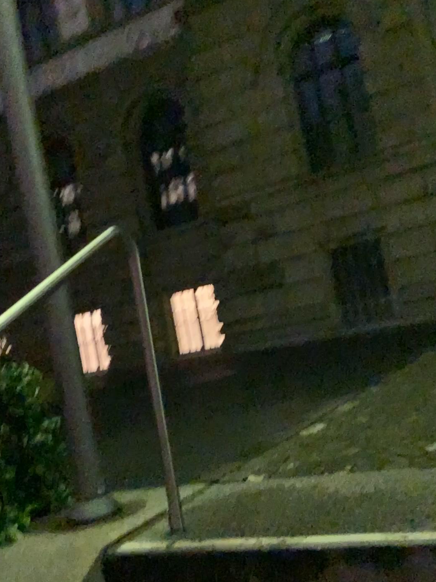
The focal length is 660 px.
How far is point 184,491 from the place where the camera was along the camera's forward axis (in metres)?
2.36

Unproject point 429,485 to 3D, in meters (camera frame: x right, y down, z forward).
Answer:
(0.64, 0.58, 1.97)

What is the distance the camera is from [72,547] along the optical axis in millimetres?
2065

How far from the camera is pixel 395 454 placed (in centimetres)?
244

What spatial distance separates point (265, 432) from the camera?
3.43m

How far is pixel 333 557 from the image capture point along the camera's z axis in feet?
5.65

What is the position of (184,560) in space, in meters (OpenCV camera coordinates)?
(-0.10, 0.78, 1.91)

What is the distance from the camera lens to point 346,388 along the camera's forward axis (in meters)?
4.48

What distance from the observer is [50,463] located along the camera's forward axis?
8.96 feet

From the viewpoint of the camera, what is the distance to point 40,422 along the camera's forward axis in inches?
109

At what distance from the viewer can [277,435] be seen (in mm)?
3286

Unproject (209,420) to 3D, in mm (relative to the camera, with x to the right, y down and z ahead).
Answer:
(-56, 814, 4160)
